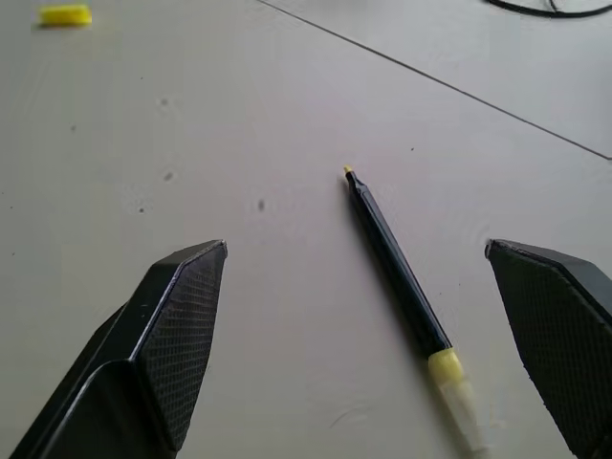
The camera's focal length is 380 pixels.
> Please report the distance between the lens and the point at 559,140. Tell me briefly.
Roughly 0.231 m from the viewpoint.
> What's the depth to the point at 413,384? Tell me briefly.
I'd estimate 0.146 m.
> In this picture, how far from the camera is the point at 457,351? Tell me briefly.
0.153 m from the camera.
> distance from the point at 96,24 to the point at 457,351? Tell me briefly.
That's roughly 0.329 m.
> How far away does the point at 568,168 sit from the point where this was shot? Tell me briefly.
The depth is 0.217 m.
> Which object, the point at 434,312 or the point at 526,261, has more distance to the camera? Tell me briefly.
I think the point at 434,312.
